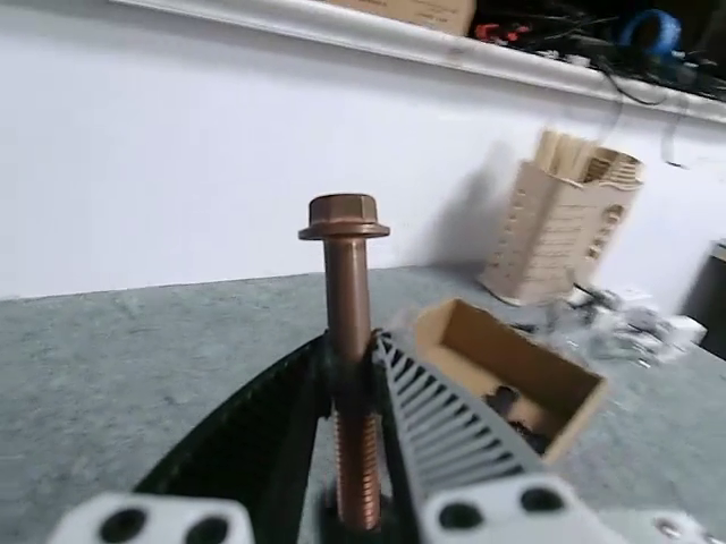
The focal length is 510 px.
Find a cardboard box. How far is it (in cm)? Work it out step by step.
Location: (480, 351)
Edges: (440, 306), (583, 427)
Apparent span = √((583 − 440)² + (427 − 306)²) = 187 px
Physical span ≈ 15.6 cm
Distance = focal length × physical span ÷ apparent span = 510 × 15.6 ÷ 187 = 42.5 cm
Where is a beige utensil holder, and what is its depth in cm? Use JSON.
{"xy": [560, 221], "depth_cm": 55.5}
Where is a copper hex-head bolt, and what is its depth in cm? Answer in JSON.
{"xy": [344, 220], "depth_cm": 11.2}
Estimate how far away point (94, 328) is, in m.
0.40
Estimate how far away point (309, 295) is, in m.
0.53
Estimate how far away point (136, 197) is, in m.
0.43
